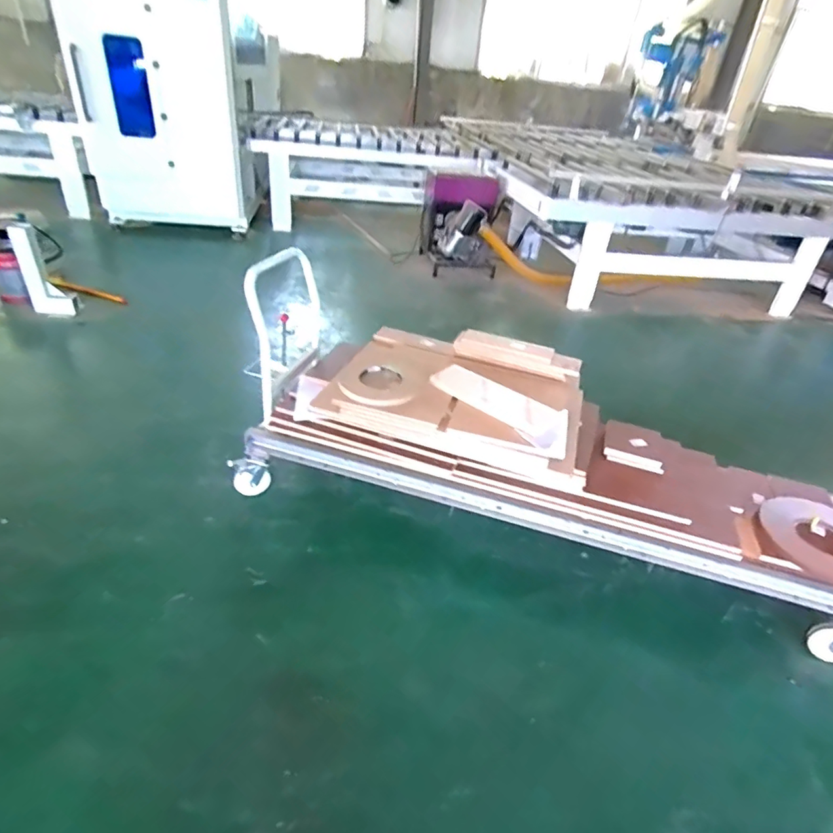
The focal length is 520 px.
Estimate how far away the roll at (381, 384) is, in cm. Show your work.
Edges: (337, 383), (415, 384)
Real size ≈ 28.9 cm
Apparent size = sqrt((415 - 337)^2 + (384 - 383)^2) = 78 px
Depth = focal length * real size / apparent size = 520 * 28.9 / 78 = 192.7 cm
